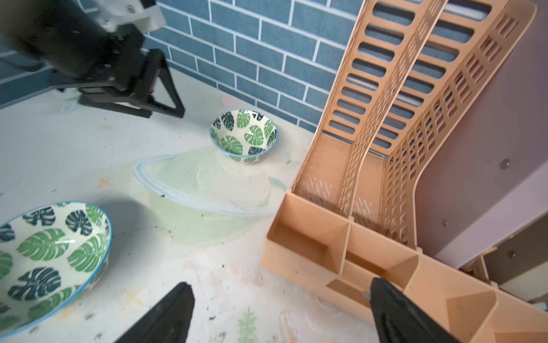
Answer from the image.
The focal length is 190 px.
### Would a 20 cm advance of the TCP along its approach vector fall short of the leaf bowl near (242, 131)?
Yes

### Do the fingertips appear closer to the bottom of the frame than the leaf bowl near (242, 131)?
Yes

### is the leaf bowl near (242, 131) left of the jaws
Yes

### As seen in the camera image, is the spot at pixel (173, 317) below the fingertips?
Yes

